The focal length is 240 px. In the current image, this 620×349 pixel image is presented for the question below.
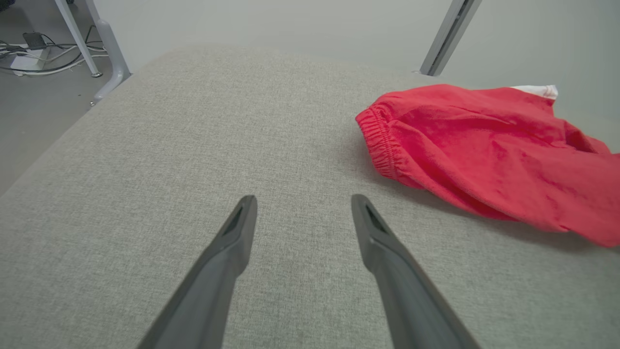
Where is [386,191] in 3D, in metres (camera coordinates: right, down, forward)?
(0.067, 0.006, 0.207)

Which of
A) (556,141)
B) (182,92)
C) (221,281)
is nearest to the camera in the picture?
(221,281)

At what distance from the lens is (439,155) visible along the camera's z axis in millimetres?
185

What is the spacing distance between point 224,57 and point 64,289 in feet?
1.07

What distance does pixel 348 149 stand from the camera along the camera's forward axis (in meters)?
0.23

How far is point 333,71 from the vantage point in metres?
0.35

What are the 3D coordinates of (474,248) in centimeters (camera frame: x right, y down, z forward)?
(12.9, 5.0, 18.3)

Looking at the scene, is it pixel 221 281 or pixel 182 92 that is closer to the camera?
pixel 221 281

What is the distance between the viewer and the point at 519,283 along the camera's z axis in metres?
0.17

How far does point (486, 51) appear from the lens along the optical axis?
2.040 feet

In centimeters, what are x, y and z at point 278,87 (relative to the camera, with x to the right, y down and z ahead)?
(-4.0, -12.4, 29.8)

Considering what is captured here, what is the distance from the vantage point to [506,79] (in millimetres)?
667

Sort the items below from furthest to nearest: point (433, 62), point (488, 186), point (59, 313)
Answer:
point (433, 62) > point (488, 186) > point (59, 313)

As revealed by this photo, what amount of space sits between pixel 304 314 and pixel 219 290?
98 millimetres

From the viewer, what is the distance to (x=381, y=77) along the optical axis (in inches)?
14.13

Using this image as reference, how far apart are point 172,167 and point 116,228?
62 mm

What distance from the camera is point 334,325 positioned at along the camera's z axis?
0.15 meters

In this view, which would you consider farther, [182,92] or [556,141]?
[182,92]

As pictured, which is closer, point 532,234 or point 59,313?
point 59,313

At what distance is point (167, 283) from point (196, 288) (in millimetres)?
111

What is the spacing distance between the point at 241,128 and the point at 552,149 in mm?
299

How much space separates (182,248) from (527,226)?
28.1 centimetres

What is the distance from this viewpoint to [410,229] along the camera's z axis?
187mm
